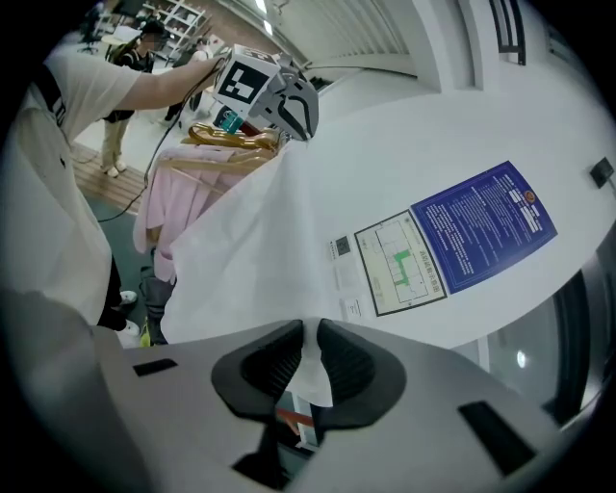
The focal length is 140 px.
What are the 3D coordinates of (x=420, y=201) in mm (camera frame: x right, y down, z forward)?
(366, -157, 413)

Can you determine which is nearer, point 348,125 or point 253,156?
point 253,156

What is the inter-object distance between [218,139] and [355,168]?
567 mm

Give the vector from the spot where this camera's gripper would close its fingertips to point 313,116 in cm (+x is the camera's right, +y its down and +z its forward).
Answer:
(1.0, -28.9, 10.3)

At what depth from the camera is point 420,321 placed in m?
0.33

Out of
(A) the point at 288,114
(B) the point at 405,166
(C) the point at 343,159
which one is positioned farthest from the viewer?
(C) the point at 343,159

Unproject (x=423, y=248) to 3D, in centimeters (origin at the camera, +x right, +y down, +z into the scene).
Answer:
(33.7, 0.2, 37.8)

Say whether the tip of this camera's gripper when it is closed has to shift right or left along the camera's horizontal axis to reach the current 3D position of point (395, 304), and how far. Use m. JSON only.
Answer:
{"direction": "right", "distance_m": 0.257}

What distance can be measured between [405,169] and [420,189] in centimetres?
11.1

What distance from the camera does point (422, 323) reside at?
1.070 ft

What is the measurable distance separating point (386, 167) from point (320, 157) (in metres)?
0.43

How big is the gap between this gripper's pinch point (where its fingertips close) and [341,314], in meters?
0.43

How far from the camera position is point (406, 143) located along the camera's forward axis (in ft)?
1.61

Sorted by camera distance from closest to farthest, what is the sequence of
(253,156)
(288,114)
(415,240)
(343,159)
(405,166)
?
(288,114) → (253,156) → (415,240) → (405,166) → (343,159)

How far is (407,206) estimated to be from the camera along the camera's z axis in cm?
43.8

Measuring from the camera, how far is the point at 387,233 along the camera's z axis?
0.46 meters

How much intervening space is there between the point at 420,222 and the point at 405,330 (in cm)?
33.4

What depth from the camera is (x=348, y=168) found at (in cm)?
64.1

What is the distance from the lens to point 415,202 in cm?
42.4

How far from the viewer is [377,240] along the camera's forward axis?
0.48m

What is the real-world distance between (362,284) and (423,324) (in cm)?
22.4

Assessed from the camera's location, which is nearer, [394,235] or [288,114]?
[288,114]

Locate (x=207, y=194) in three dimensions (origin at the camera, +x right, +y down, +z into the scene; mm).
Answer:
(-281, -146, 330)

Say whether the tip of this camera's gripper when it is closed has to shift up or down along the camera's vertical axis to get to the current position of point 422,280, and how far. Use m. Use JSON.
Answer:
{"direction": "down", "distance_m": 0.042}

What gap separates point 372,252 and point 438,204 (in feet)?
0.90

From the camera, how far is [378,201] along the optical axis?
1.673 ft

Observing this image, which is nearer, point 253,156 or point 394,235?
point 253,156
